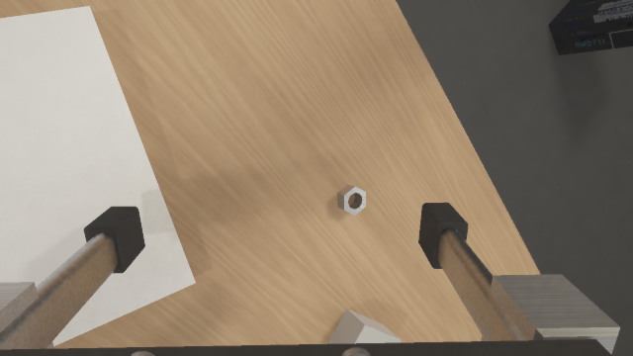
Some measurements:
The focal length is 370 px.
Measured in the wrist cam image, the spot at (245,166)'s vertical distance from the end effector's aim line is 0.3in up.
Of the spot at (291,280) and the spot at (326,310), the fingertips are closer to the spot at (291,280).
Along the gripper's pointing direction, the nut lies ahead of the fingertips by 2.3in.
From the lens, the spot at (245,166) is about 6.3in away.
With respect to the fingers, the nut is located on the right.
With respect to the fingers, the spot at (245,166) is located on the left.
